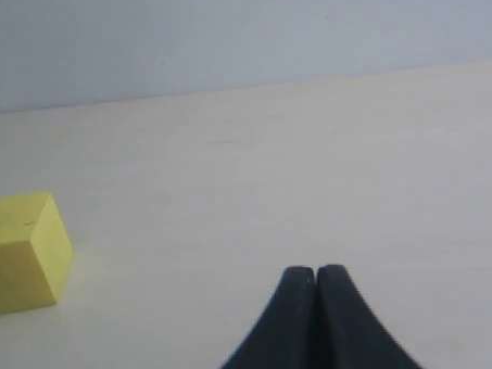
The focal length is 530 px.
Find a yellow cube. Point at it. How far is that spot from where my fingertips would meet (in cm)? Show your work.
Where the fingertips would meet: at (315, 307), depth ≈ 12.0 cm
Yellow cube: at (17, 245), depth ≈ 35.9 cm
Ahead = object depth − fingertip depth = 35.9 − 12.0 = 23.9 cm
Right of the fingertips ≈ -19.5 cm
Down from the fingertips ≈ 2.5 cm
Distance = √(ahead² + right² + down²) = √(23.9² + (-19.5)² + 2.5²) = 30.9 cm
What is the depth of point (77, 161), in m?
0.559
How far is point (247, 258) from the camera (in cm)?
41.3
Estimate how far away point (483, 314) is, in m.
0.354
